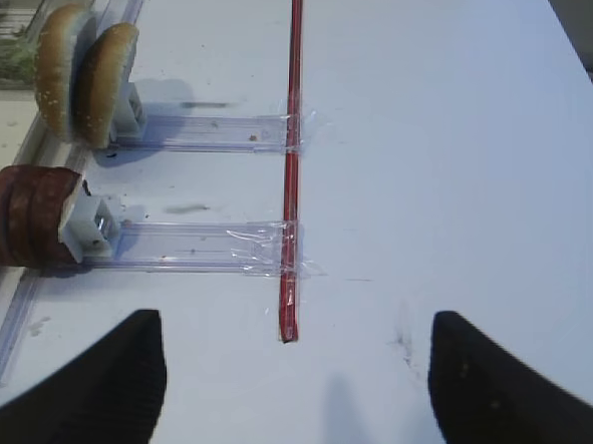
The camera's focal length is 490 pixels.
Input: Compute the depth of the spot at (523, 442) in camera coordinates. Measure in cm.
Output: 7.5 cm.
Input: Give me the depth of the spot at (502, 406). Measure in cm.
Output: 8.3 cm.
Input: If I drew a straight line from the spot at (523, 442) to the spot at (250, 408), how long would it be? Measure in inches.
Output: 8.7 in.
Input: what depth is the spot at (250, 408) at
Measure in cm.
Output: 27.7 cm.
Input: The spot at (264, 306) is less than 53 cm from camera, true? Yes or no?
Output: Yes.
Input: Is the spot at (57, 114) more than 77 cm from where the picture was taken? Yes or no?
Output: No.
